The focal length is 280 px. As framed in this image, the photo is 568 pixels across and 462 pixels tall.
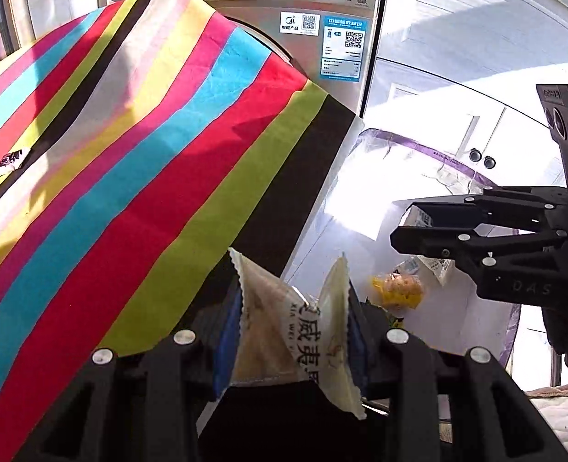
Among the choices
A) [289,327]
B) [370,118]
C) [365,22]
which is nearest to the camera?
[289,327]

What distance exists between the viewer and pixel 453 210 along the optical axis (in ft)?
0.556

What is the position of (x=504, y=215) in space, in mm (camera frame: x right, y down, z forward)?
(151, -8, 151)

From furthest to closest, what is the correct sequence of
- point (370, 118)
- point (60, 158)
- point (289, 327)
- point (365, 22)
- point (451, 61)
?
point (370, 118) > point (451, 61) > point (365, 22) > point (60, 158) > point (289, 327)

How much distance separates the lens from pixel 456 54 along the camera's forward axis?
34.5 cm

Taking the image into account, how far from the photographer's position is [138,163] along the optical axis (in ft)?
0.883

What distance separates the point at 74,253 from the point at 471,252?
29.1 cm

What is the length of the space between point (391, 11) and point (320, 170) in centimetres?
34.1

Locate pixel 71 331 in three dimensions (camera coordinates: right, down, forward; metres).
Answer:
(-0.161, 0.078, 0.159)

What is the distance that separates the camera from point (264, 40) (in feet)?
1.245

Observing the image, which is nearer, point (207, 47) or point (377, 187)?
point (207, 47)

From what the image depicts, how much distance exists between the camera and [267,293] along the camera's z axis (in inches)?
4.55

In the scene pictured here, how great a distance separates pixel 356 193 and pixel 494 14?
403 millimetres

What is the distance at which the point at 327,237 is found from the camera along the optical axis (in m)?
0.393

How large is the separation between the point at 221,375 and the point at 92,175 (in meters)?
0.290

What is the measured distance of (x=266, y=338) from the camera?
0.363ft

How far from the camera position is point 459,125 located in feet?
1.448

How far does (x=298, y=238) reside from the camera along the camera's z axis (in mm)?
219

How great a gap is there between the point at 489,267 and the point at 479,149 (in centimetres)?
49.6

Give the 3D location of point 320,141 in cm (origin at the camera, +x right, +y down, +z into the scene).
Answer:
(3.9, -9.5, 29.0)

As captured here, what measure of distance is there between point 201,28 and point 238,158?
0.234 metres

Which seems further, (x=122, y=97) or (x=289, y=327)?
(x=122, y=97)

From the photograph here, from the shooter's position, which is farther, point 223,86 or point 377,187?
point 377,187
